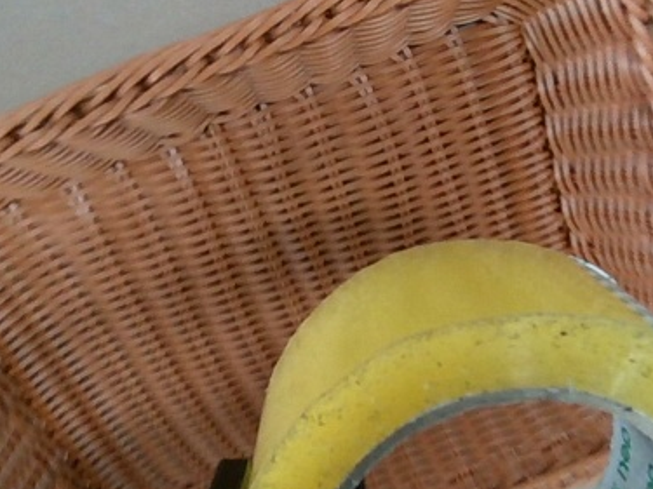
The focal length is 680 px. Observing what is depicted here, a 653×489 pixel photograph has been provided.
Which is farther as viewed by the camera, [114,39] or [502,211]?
[502,211]

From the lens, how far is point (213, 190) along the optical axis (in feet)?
0.965

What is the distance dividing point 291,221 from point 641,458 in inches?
7.05

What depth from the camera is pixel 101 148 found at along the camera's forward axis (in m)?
0.259

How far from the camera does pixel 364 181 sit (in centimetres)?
30.1

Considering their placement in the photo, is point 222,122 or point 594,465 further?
point 594,465

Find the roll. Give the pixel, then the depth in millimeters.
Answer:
(518, 392), 120 millimeters

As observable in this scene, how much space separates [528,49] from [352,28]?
87 millimetres

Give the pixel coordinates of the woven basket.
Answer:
(202, 253)

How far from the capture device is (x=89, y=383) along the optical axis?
1.064 feet

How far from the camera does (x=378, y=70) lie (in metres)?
0.282

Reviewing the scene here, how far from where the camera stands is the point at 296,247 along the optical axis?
1.014 feet

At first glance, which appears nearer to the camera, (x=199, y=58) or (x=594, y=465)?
(x=199, y=58)

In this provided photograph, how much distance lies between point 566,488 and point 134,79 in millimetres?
253

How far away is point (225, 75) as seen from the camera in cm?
23.6

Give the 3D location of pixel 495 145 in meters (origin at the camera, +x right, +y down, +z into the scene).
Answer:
(0.076, -0.044, 0.301)

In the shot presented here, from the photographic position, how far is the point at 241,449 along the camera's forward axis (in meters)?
0.350

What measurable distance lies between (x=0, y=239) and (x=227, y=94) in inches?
4.80

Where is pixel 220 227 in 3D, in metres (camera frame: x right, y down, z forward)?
(-0.047, -0.008, 0.301)
